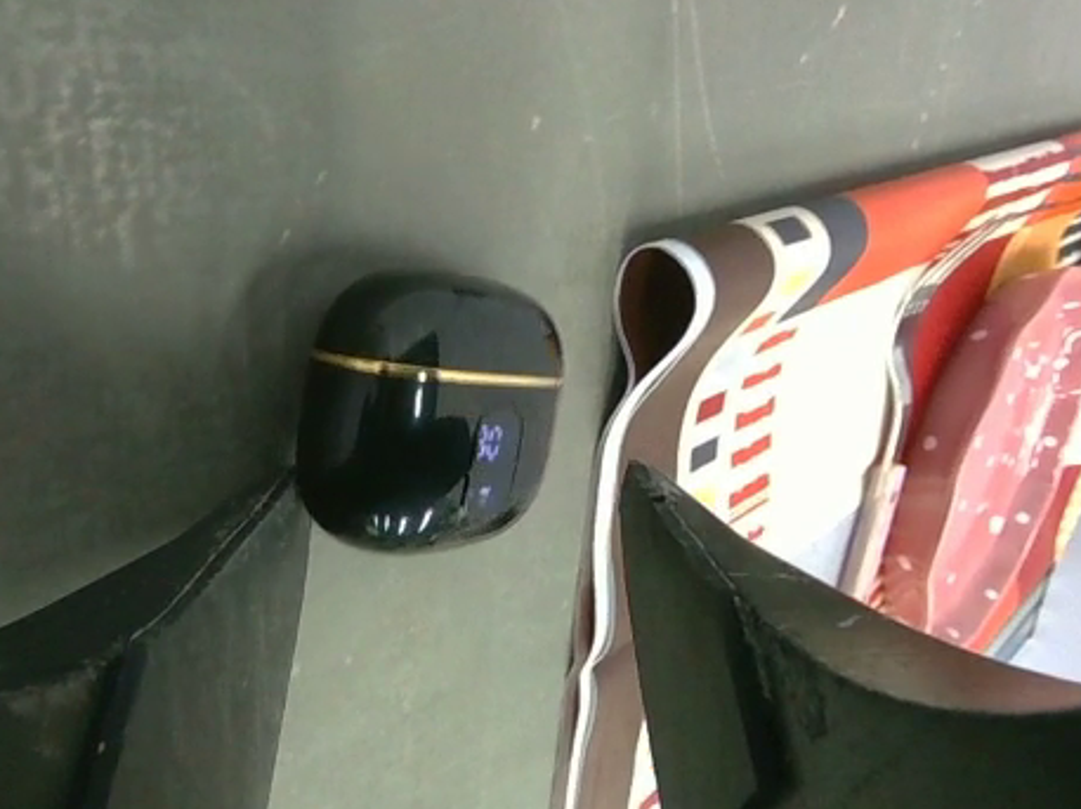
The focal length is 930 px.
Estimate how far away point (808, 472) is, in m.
0.304
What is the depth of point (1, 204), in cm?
10.9
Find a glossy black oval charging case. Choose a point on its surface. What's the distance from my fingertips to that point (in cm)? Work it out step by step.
Where the fingertips would meet: pixel (459, 490), depth ≈ 14.9 cm
Glossy black oval charging case: pixel (433, 380), depth ≈ 13.6 cm
Ahead = object depth − fingertip depth = 13.6 − 14.9 = -1.3 cm
Right of the fingertips ≈ -0.4 cm
Down from the fingertips ≈ -1.8 cm
Straight-line distance = √(ahead² + right² + down²) = √((-1.3)² + (-0.4)² + (-1.8)²) = 2.3 cm
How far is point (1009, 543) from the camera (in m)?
0.491
